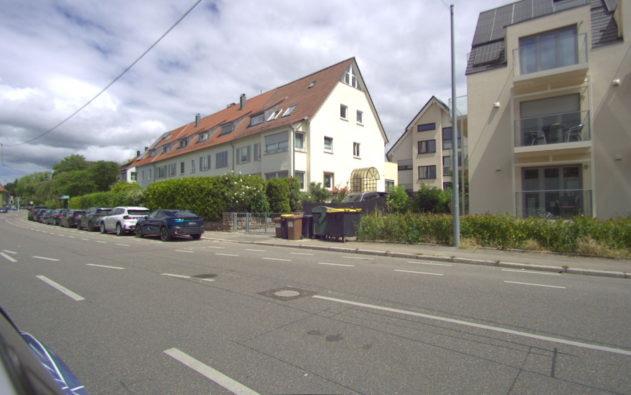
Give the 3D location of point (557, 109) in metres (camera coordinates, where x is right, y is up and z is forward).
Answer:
(10.09, 3.47, 13.41)

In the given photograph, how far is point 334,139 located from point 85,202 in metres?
30.1

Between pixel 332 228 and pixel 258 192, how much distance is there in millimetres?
7767

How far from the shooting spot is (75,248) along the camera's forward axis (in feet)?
42.3

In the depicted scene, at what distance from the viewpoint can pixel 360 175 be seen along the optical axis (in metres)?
29.2

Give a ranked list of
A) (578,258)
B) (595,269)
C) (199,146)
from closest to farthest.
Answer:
(595,269), (578,258), (199,146)

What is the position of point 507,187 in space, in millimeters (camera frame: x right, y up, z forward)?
(8521, 375, 14214)

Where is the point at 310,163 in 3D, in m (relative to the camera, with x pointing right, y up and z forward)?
(-0.05, 2.38, 24.71)

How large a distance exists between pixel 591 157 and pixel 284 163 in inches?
688

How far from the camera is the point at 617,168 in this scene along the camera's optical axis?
40.1 feet

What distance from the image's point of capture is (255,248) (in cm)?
1340

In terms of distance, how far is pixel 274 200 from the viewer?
70.3 ft

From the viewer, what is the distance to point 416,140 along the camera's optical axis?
36.3 meters

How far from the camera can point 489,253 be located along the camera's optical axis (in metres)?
10.1

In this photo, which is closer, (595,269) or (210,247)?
(595,269)

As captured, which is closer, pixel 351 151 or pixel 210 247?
pixel 210 247

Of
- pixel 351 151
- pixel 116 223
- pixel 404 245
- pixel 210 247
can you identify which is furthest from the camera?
pixel 351 151

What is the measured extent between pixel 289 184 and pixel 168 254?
38.3 feet

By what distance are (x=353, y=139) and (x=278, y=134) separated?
7.21 meters

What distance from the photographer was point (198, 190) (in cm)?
2033

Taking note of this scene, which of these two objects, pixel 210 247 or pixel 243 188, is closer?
pixel 210 247

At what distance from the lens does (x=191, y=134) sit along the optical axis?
4471 centimetres

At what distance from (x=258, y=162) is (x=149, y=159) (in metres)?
27.7
